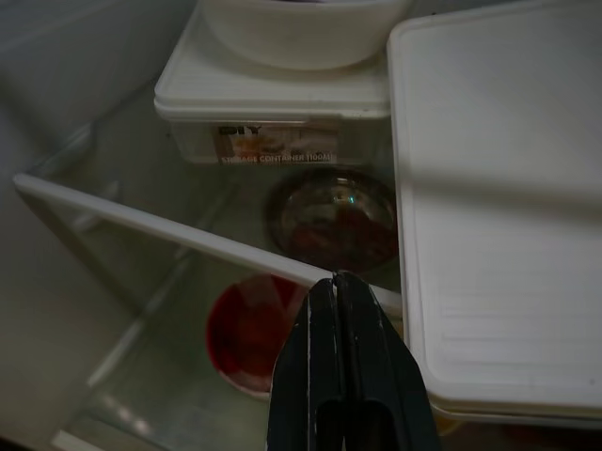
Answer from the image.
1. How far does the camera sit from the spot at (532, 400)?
12.1 centimetres
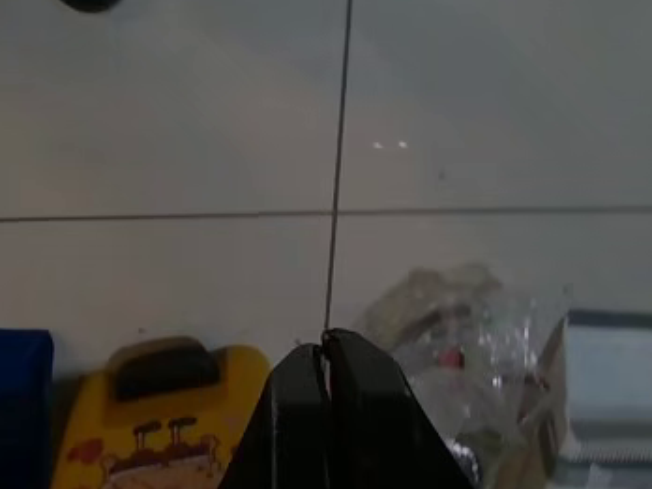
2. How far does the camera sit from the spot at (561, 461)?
75.5 centimetres
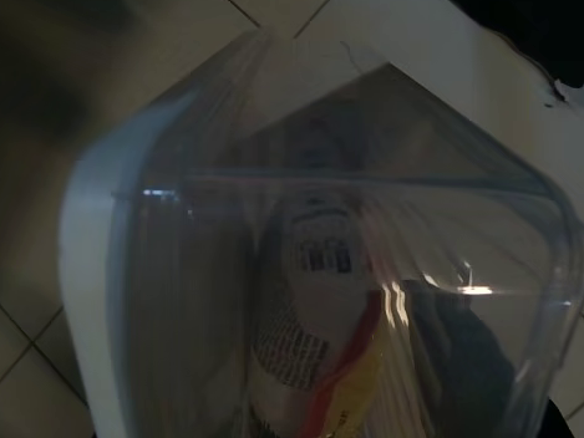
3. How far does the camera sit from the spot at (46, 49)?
83.4 centimetres
